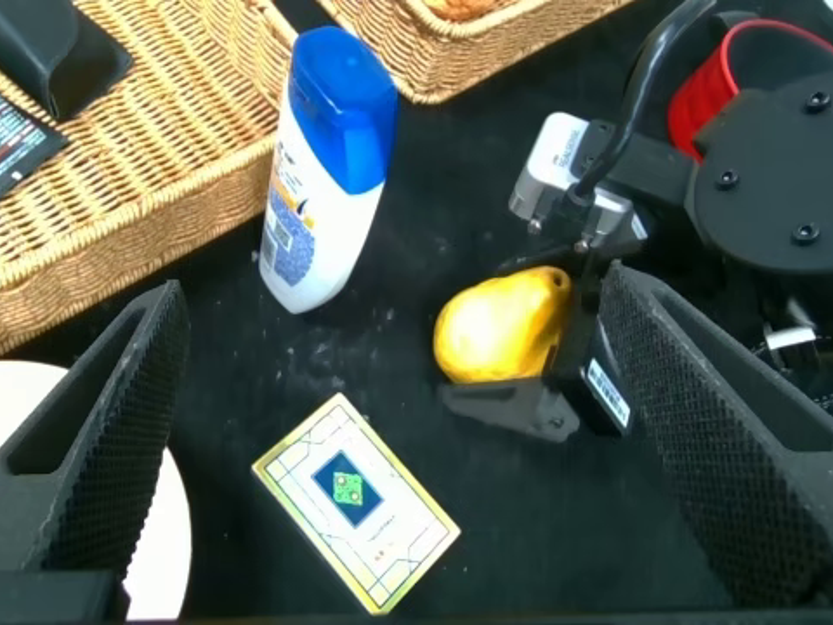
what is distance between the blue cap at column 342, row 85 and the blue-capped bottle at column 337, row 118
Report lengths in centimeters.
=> 1.2 centimeters or so.
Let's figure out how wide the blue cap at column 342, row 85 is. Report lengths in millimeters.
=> Something like 38 millimeters.
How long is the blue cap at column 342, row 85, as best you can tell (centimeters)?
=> About 6.0 centimeters.
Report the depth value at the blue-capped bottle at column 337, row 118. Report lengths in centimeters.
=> That's 19.7 centimeters.
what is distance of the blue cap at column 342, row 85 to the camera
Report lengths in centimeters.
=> Approximately 19.6 centimeters.
